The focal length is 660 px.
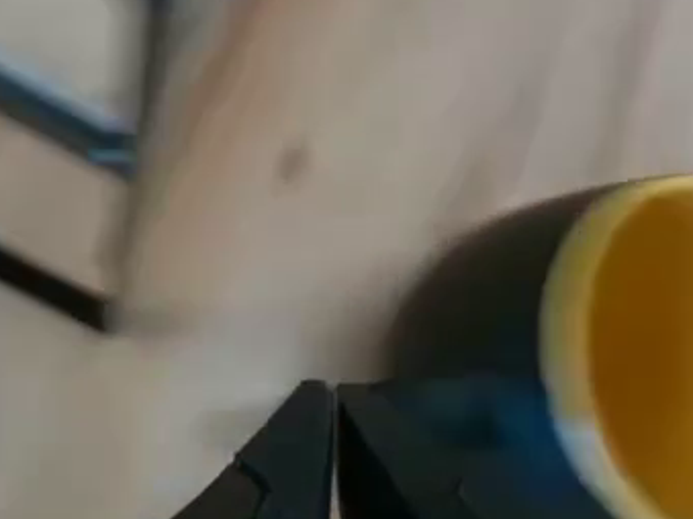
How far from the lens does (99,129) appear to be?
8.85 inches

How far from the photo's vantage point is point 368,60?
27.0 centimetres

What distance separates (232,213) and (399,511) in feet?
0.577

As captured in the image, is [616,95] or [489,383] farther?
[616,95]

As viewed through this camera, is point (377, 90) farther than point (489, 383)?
Yes

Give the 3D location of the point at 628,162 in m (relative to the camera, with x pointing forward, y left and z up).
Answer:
(0.301, -0.120, 0.041)

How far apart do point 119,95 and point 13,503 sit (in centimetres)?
14.1

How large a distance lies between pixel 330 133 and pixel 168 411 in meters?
0.119

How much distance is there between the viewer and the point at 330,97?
0.259 m

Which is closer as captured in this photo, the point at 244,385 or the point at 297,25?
the point at 244,385

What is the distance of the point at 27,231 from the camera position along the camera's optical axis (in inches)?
8.15

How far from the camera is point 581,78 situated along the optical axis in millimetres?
305

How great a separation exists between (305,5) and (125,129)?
91 millimetres

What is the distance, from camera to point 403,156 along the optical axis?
0.263m

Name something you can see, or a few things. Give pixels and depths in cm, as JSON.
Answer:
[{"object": "dark mug", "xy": [677, 360], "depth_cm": 18.3}]

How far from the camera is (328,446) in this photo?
0.259 feet

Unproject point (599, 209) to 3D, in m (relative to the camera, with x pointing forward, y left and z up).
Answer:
(0.150, -0.054, 0.011)

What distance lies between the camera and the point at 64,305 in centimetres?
20.5
